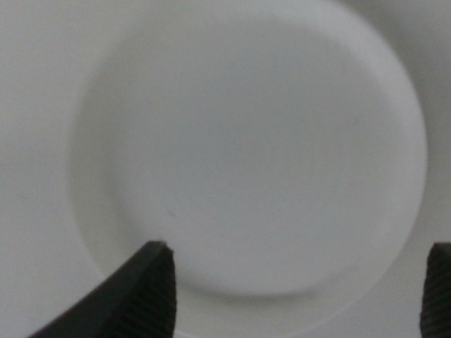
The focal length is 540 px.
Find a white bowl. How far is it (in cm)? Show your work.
Location: (247, 154)
Opposite edges: (119, 50), (385, 270)
Size in the image = √((385 − 119)² + (270 − 50)²) = 345 px
Physical size ≈ 18.0 cm
Distance = focal length × physical size ÷ size in the image = 540 × 18.0 ÷ 345 = 28.2 cm
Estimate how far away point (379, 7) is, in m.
0.28
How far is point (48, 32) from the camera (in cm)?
31.4
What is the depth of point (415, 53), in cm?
27.9
